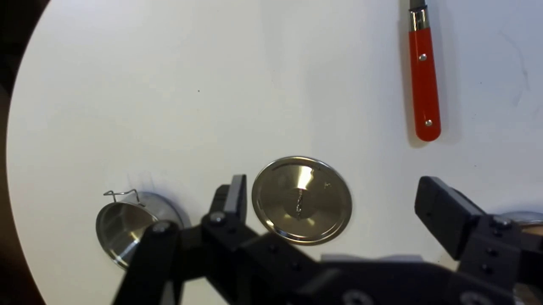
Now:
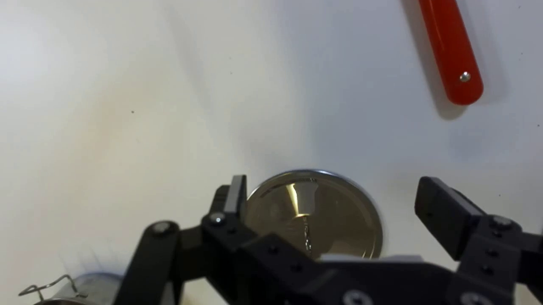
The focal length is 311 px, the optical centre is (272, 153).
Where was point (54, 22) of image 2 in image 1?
[156, 16]
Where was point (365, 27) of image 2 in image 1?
[371, 71]
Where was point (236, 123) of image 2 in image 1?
[267, 115]
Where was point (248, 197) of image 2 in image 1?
[264, 166]
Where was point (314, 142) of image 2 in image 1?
[318, 140]
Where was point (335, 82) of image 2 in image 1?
[342, 103]
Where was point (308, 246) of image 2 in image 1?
[298, 209]
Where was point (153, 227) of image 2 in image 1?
on the gripper
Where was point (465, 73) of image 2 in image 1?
[429, 120]
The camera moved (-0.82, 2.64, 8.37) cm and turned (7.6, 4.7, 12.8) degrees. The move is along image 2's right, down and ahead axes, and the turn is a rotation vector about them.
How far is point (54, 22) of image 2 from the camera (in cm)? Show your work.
In image 1: (156, 16)
Lens distortion: small
Corrected for the turn = (156, 16) rotated by (-7.6, -4.7, -12.8) degrees = (109, 90)
Disparity in y = 90 - 22 = 68 px
Pixels from centre = 90 - 153 = -63 px
Depth = (focal length * move down - pixels from centre * move ahead) / disparity = (311 * 2.64 - (-63) * 8.37) / 68 = (821.04 - (-527.31)) / 68 = 1348.35 / 68 = 19.8 cm
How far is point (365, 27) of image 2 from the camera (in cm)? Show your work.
In image 1: (371, 71)
Lens distortion: small
Corrected for the turn = (371, 71) rotated by (-7.6, -4.7, -12.8) degrees = (326, 99)
Disparity in y = 99 - 27 = 72 px
Pixels from centre = 99 - 153 = -54 px
Depth = (focal length * move down - pixels from centre * move ahead) / disparity = (311 * 2.64 - (-54) * 8.37) / 72 = (821.04 - (-451.98)) / 72 = 1273.02 / 72 = 17.7 cm
